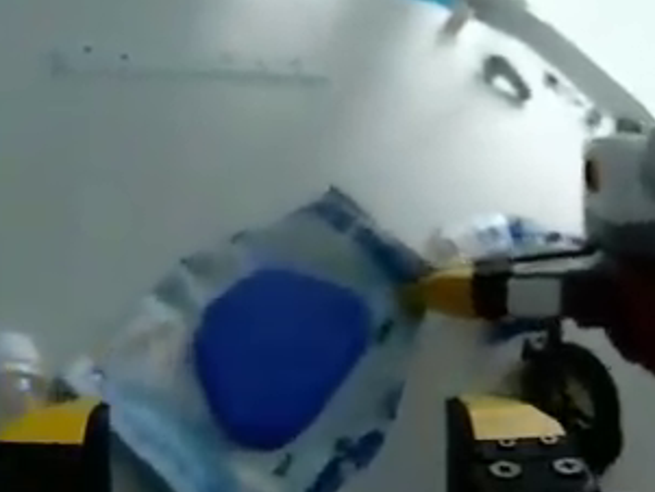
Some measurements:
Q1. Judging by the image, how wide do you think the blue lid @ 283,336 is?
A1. 8cm

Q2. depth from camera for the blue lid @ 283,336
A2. 23cm

